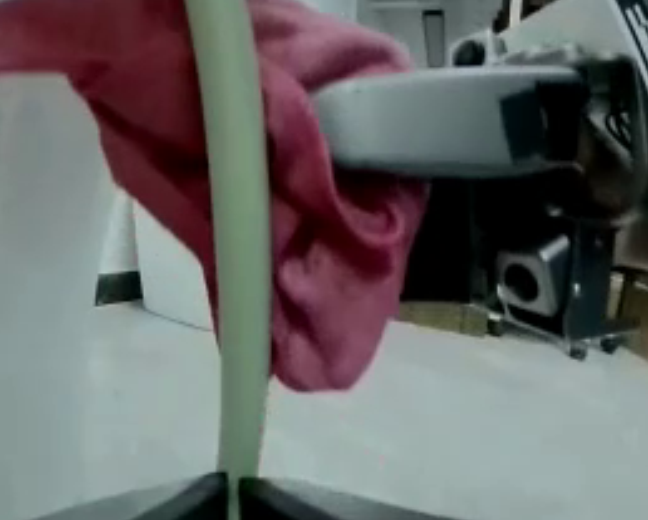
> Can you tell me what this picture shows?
A gripper at the bottom edge holds a long pale green strip upright in front of a draped pinkish-red cloth, with a light grey arm-like part and some equipment on wheels in the background of a room with a pale floor.
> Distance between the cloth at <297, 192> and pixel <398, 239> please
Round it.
3 centimetres
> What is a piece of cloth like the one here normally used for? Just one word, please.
Wiping
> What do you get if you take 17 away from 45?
Taking 17 away from 45 leaves 28.
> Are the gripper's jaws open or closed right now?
The jaws look nearly closed, pinched around a pale green strip.
